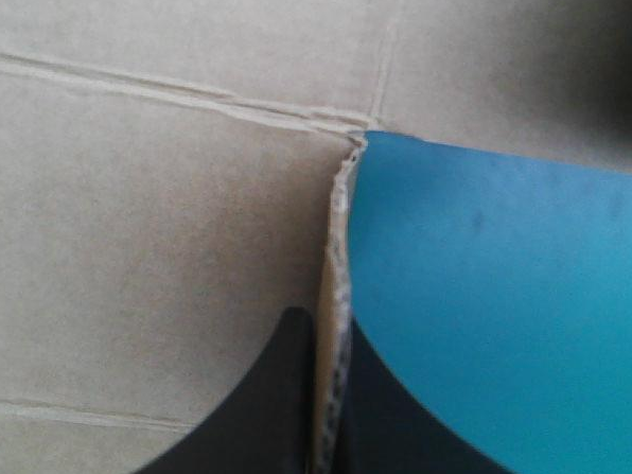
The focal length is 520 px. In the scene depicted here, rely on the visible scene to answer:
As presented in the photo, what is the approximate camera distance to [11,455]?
0.569 feet

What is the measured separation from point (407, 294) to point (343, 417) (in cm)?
8.3

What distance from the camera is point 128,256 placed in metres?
0.15

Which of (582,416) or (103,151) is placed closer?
(103,151)

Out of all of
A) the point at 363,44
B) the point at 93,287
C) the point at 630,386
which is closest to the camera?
the point at 363,44

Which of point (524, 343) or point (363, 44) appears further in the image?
point (524, 343)

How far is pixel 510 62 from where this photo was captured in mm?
131

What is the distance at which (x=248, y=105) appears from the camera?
0.13 meters

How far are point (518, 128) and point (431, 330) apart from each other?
0.211ft

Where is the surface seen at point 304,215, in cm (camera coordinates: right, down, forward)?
(-0.3, -0.6, 14.6)

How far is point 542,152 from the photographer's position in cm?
14.1

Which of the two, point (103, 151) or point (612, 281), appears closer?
point (103, 151)

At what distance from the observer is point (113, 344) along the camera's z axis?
15.9 centimetres

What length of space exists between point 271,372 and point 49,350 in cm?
10.0

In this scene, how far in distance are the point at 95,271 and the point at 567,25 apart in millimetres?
141

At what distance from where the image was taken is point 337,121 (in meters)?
0.14

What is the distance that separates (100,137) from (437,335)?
0.368 feet

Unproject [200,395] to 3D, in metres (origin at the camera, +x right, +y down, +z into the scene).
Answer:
(-0.036, 0.049, 0.168)

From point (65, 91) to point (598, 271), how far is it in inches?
6.11

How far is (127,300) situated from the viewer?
0.504ft

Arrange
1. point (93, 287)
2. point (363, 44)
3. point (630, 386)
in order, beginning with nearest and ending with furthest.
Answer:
point (363, 44) → point (93, 287) → point (630, 386)

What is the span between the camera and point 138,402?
0.17 m

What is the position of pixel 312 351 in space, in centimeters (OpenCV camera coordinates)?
(-0.1, 2.2, 10.4)
